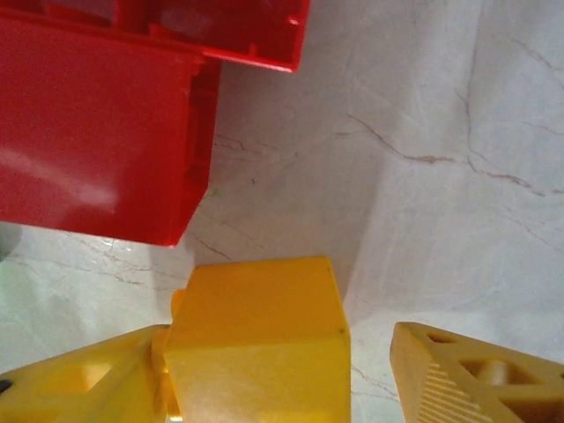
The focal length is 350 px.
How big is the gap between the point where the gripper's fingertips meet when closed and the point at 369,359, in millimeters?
37

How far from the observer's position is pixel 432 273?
100 mm

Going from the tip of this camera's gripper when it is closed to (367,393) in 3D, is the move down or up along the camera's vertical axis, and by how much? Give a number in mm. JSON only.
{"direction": "down", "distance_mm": 27}

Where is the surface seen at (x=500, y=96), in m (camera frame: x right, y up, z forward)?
(0.052, 0.027, 0.081)

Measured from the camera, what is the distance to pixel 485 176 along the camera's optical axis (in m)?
0.088

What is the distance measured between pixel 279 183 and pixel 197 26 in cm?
4.0

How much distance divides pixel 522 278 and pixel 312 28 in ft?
0.300

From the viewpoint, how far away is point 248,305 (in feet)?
0.254

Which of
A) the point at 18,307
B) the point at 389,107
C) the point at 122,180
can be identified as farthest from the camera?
the point at 18,307

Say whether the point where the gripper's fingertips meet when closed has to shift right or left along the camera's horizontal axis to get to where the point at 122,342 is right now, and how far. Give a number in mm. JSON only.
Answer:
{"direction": "left", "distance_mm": 37}

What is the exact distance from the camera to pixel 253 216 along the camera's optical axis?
9.2cm

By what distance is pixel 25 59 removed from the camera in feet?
0.155

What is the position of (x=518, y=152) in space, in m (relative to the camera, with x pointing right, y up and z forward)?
(0.060, 0.015, 0.086)

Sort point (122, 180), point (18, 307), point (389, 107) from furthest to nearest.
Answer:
point (18, 307)
point (389, 107)
point (122, 180)

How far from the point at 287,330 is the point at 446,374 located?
3.1cm

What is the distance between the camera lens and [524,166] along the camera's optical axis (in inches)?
3.45

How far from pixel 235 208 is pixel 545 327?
4.10 inches

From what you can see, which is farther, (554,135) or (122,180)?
(554,135)

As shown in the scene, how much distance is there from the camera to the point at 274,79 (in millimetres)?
79

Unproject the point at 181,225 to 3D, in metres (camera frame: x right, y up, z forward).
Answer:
(-0.017, -0.002, 0.061)

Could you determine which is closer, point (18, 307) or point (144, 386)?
point (144, 386)

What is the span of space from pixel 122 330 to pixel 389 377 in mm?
89

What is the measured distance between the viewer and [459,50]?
3.02 inches

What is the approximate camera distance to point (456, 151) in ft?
0.281

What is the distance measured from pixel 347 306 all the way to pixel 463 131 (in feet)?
0.188

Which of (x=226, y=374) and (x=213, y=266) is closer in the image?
(x=226, y=374)

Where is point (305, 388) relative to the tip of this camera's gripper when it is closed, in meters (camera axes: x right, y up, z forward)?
(0.004, 0.000, -0.023)
